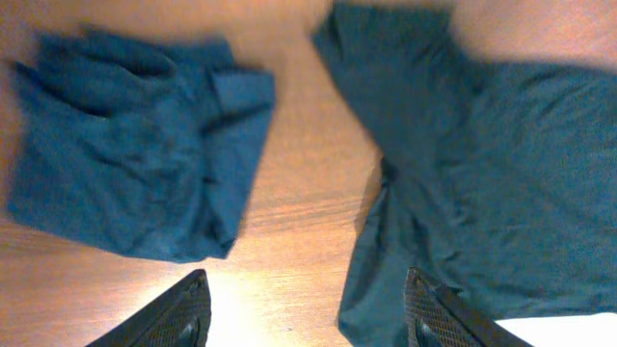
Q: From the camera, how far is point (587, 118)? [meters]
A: ~0.381 m
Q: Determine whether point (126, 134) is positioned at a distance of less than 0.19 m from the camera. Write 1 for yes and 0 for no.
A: 0
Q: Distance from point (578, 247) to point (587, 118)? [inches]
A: ~6.3 in
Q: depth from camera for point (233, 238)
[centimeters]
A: ~39.5 cm
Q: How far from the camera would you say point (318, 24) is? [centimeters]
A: ~39.1 cm
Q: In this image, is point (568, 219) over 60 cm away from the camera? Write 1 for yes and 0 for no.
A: 0
